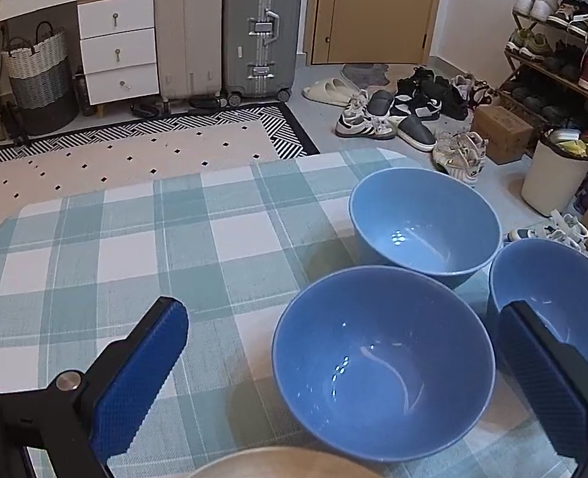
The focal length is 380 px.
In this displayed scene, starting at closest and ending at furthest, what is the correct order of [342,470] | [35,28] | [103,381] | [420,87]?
1. [103,381]
2. [342,470]
3. [35,28]
4. [420,87]

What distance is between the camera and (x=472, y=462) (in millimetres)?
318

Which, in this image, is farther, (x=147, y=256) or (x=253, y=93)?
(x=253, y=93)

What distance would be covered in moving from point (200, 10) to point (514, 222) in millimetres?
1887

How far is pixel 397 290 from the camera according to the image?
38.8 centimetres

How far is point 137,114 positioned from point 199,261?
1.837 m

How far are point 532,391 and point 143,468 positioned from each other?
370 mm

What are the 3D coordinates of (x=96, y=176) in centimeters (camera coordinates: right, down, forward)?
(-94.5, -26.2, 158.9)

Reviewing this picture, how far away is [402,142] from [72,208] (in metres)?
1.637

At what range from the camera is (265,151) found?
1801 mm

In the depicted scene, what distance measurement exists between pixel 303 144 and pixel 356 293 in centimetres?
154.9

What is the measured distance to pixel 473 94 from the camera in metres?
2.240

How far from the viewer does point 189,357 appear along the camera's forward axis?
1.349 feet

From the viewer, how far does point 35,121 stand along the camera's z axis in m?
1.727

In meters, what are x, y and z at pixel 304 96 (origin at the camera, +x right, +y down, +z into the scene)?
(0.055, -0.912, 2.296)

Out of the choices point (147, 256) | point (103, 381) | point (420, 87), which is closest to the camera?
point (103, 381)

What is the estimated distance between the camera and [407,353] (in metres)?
0.395

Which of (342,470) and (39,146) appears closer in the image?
(342,470)

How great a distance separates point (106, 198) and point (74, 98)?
1830mm

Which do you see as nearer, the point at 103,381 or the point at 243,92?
the point at 103,381

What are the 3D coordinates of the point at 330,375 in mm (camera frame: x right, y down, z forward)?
(36, 149, 387)

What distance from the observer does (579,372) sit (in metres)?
0.063

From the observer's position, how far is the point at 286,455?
30.0cm
